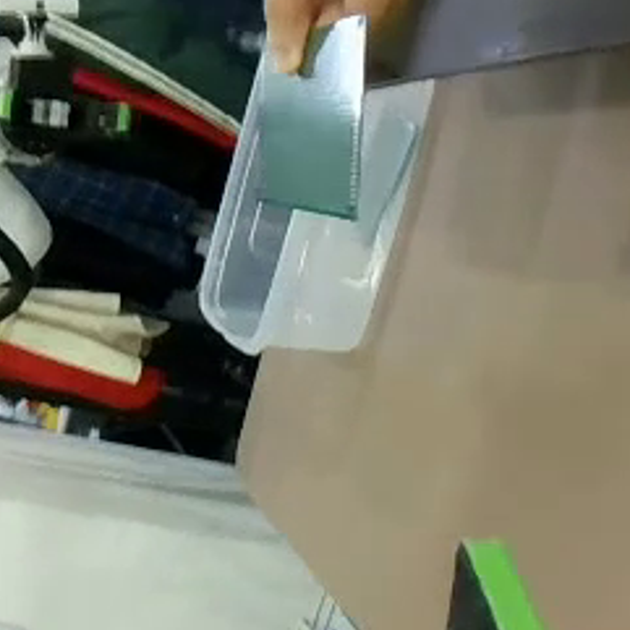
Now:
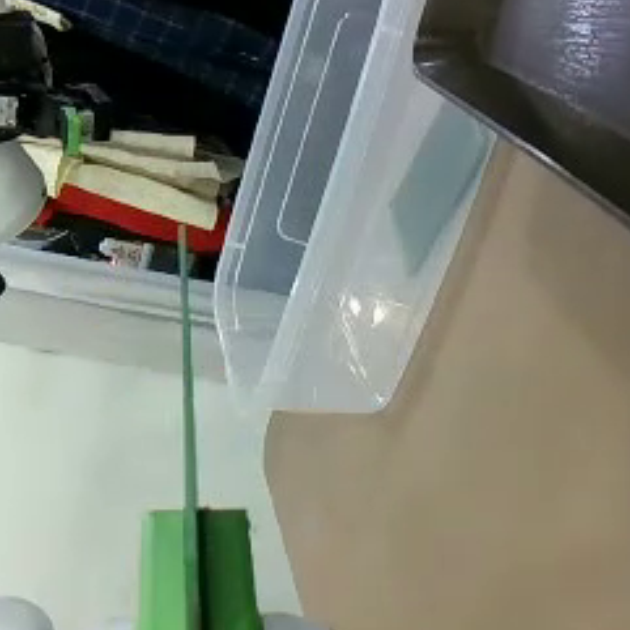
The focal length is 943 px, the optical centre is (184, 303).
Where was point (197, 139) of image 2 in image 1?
[121, 297]
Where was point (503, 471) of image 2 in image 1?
[466, 326]
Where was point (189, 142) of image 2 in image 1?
[115, 299]
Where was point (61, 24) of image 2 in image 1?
hidden
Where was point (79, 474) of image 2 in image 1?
[15, 618]
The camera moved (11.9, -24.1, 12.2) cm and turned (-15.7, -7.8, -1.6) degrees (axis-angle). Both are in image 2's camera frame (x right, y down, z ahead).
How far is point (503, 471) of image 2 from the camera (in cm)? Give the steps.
Match in image 1: (466, 326)
Lens distortion: too large to triangulate
Depth by eye ~ 48.0 cm
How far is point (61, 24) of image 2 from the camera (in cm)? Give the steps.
Match in image 1: hidden, so can't triangulate
Depth by eye ~ 167.7 cm
